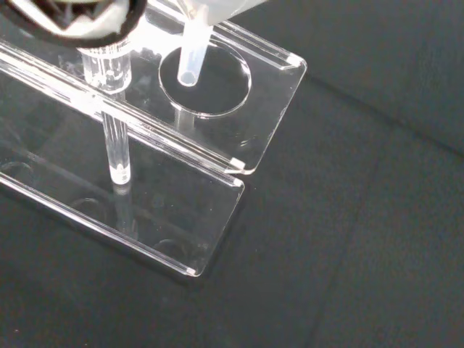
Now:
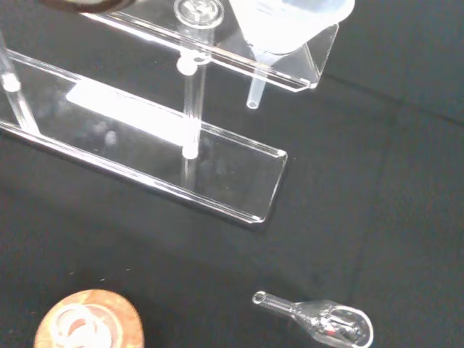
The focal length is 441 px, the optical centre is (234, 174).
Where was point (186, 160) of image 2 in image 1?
[116, 186]
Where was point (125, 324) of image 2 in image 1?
out of view
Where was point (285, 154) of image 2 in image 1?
[242, 184]
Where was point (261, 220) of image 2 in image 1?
[197, 274]
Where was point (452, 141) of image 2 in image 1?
[450, 176]
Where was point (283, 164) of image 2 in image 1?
[238, 198]
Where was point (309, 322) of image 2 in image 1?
out of view
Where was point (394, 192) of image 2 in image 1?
[369, 242]
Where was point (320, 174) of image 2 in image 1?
[282, 212]
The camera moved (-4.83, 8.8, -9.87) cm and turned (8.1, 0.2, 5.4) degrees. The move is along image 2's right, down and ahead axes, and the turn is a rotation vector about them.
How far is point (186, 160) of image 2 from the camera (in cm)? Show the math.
In image 1: (116, 186)
Lens distortion: small
Corrected for the turn = (116, 186) rotated by (-8.1, -0.2, -5.4) degrees = (117, 260)
Disparity in y = 260 - 160 = 100 px
Pixels from centre = 260 - 174 = 86 px
Depth = (focal length · move down - pixels from centre · move ahead) / disparity = (441 · 8.8 - 86 · (-9.87)) / 100 = (3880.8 - (-848.82)) / 100 = 4729.62 / 100 = 47.3 cm
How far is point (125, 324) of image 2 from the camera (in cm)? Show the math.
In image 1: out of view, so can't triangulate
Depth ≈ 35.3 cm
